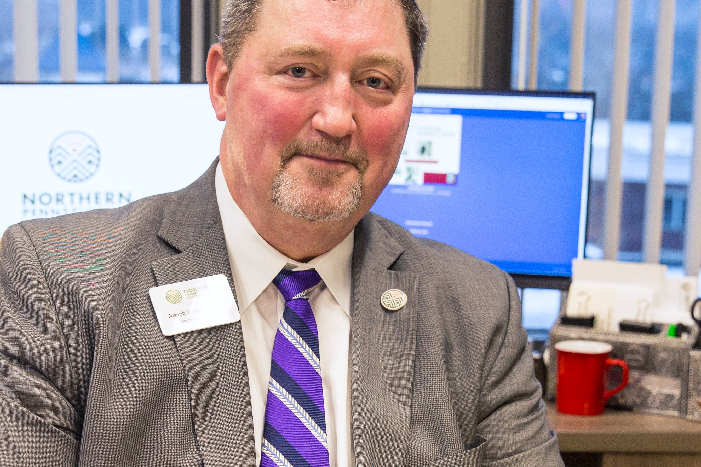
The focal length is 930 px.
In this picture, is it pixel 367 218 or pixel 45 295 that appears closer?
pixel 45 295

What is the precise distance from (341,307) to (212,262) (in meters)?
0.19

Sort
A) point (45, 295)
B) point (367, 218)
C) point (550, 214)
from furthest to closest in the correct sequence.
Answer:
point (550, 214)
point (367, 218)
point (45, 295)

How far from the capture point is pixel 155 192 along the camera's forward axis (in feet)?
7.04

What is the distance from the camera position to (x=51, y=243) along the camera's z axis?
1.22 meters

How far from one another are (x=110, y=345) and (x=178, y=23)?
62.8 inches

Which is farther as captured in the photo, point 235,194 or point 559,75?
point 559,75

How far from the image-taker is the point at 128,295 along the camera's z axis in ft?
3.94

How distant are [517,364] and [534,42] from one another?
4.14 feet

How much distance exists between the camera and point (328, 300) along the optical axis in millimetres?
1306

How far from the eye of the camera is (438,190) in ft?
6.80

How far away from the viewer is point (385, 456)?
1190mm

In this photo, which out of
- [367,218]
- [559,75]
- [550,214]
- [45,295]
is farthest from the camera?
[559,75]

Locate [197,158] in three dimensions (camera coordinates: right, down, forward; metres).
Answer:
(-0.33, -0.16, 2.09)

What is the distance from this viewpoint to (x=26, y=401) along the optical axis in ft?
3.70

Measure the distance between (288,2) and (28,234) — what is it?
45cm

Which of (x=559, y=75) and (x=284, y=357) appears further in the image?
(x=559, y=75)

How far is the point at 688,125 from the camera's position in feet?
8.14

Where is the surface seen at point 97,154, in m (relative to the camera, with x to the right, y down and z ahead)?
(-0.55, -0.17, 2.10)

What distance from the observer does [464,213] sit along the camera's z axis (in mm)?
2073

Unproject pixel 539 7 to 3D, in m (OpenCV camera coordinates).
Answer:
(0.49, -0.59, 2.43)

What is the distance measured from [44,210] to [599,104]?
143 centimetres

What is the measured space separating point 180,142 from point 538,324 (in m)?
1.07
